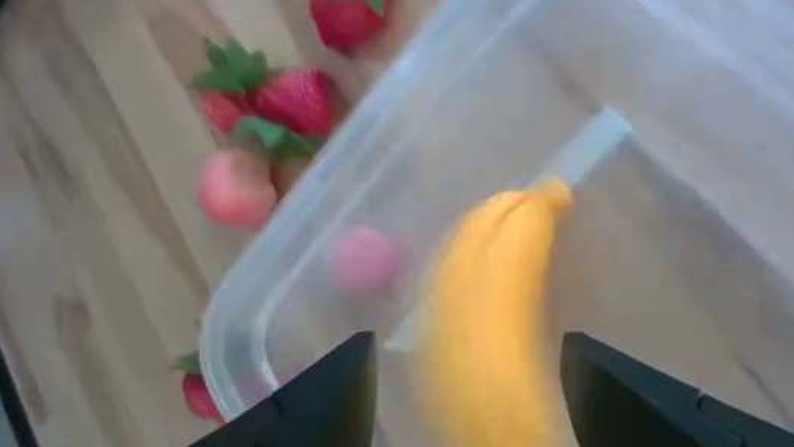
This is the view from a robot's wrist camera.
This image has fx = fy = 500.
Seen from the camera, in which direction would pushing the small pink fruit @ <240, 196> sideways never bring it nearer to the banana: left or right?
left
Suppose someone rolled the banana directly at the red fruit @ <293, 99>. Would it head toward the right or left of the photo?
left
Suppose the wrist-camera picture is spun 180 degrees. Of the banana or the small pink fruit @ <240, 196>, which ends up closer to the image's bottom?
the small pink fruit
